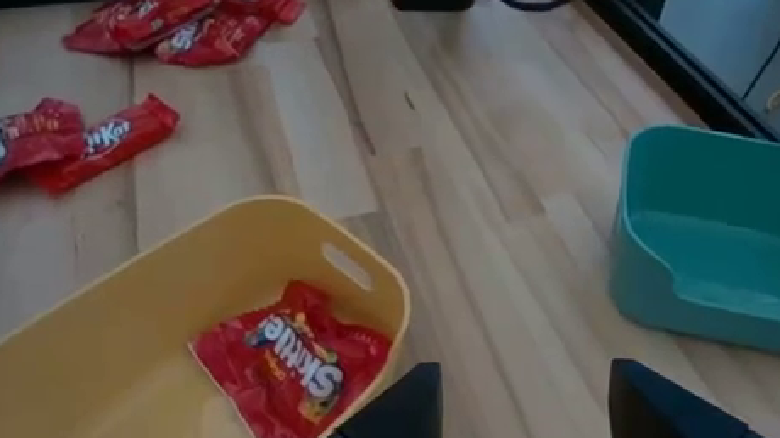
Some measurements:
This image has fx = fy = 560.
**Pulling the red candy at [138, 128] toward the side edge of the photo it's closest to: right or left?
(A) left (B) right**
(A)

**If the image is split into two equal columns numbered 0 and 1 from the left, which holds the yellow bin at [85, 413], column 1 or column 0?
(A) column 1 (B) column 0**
(B)

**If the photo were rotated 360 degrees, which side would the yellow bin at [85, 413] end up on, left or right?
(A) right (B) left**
(B)

